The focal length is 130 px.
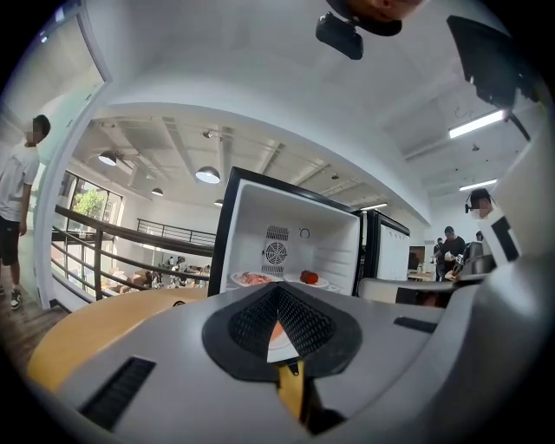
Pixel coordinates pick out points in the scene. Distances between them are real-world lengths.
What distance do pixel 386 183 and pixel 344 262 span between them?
82.37 inches

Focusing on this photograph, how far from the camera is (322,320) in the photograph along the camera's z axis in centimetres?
5.9

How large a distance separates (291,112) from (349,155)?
0.827 metres

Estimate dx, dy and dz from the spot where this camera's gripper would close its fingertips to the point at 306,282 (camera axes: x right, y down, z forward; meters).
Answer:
(0.092, 0.152, 0.280)

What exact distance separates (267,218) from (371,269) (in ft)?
1.225

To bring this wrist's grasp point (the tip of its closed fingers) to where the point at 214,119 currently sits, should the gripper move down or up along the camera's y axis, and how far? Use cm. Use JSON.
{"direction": "up", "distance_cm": 97.2}

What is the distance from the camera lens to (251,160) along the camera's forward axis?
3.827 meters

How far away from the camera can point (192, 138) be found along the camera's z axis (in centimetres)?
281.2

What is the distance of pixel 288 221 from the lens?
1.658ft

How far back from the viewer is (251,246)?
1.474ft

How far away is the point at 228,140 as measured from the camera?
3.014 metres

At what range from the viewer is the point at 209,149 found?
3.287 meters

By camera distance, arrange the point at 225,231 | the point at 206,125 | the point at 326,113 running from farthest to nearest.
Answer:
the point at 206,125 > the point at 326,113 > the point at 225,231

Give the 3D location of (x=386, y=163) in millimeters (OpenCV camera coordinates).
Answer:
(1901, -946, 1753)

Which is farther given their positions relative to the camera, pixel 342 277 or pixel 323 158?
pixel 323 158

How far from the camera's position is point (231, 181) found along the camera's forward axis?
242 mm

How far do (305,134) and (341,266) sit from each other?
1.263 metres

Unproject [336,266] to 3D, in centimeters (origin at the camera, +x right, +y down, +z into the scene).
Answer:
(20.9, 16.5, 40.8)

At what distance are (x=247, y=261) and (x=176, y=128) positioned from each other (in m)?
3.878

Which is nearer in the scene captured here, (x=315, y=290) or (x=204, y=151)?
(x=315, y=290)

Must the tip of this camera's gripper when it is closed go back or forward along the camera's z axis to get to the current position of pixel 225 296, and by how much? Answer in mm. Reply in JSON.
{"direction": "back", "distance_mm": 32}

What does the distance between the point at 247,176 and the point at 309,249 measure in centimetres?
40.4

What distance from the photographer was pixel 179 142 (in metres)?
2.803

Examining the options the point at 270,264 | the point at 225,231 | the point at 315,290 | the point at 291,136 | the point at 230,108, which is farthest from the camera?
the point at 291,136

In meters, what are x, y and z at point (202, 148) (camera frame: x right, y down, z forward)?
(-2.104, -2.019, 3.239)

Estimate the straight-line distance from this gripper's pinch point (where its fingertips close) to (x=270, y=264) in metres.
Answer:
0.370

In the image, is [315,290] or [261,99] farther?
[261,99]
